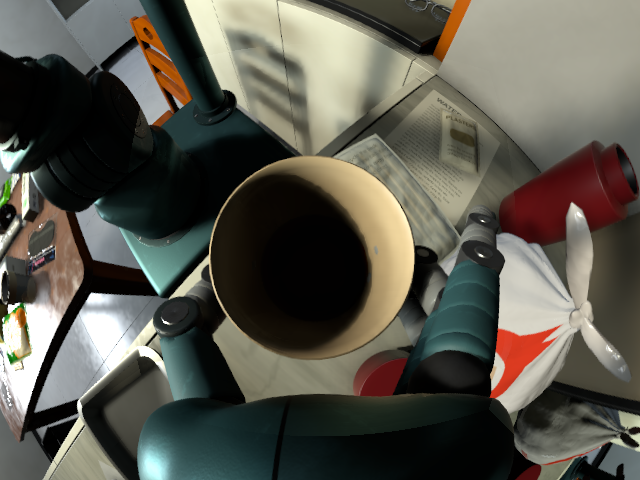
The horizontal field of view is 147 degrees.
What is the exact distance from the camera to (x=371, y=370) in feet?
0.737

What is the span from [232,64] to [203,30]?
0.798ft

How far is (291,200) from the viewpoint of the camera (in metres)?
0.134

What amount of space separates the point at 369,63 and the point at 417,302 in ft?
1.747

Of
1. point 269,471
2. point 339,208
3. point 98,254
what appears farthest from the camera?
point 98,254

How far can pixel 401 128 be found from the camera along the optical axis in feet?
1.069

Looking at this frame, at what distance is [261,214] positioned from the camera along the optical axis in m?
0.126

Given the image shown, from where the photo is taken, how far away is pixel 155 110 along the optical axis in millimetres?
1363

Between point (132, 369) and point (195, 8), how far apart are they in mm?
1248

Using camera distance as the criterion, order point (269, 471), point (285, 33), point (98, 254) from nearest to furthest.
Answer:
point (269, 471) < point (285, 33) < point (98, 254)

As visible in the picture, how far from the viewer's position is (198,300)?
0.099 m

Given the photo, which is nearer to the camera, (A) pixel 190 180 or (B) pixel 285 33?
(A) pixel 190 180

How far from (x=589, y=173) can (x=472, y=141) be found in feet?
0.645

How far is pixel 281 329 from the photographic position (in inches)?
4.34

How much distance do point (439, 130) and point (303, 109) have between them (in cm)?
62.6

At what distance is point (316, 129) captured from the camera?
87.2cm

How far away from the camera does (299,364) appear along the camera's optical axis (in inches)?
10.25

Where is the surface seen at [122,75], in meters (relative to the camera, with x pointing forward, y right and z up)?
(1.499, -1.911, 1.591)

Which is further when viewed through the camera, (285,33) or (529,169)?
(285,33)

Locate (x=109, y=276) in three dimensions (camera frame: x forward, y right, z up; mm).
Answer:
(471, -533, -92)

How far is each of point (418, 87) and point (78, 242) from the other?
2.538ft

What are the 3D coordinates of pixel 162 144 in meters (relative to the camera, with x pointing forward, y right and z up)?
(0.260, -0.202, 0.122)
